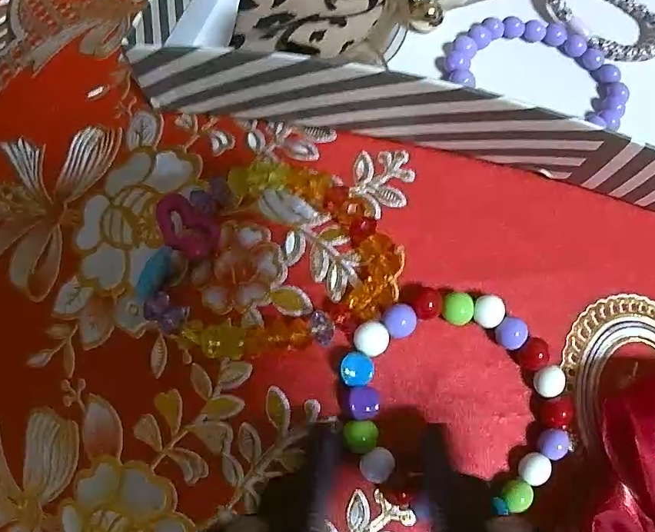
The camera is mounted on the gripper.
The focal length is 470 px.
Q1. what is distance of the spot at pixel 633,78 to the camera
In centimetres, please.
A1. 15.8 cm, roughly.

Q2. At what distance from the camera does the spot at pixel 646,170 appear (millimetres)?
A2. I'd estimate 119 mm.

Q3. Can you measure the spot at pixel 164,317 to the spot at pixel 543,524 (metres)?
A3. I get 0.127 m.

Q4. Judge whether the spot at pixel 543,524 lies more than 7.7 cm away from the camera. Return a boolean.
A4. True

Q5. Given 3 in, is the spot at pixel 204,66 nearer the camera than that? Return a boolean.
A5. False

